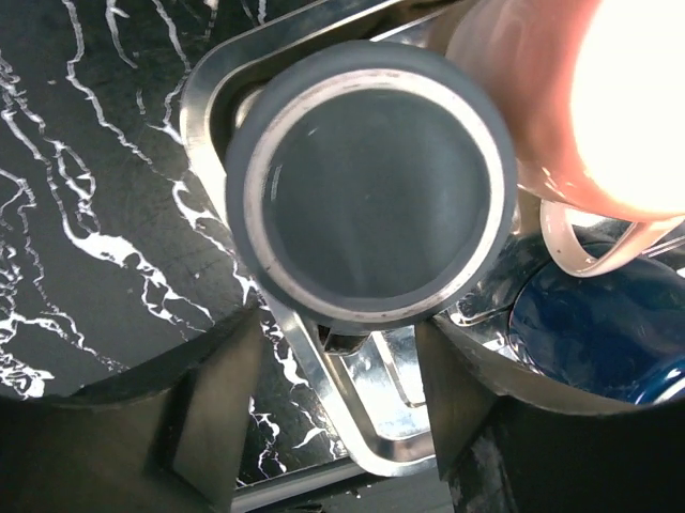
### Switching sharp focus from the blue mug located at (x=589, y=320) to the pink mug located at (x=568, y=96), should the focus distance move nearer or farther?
nearer

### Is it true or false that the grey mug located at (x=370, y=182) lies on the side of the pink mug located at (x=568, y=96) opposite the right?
true

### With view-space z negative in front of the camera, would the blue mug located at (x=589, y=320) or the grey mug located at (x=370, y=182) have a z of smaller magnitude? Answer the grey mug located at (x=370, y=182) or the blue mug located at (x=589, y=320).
the grey mug

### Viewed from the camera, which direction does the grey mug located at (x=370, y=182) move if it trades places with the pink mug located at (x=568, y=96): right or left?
right

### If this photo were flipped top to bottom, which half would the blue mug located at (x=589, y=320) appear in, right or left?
right

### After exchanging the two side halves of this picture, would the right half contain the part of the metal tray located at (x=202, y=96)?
yes

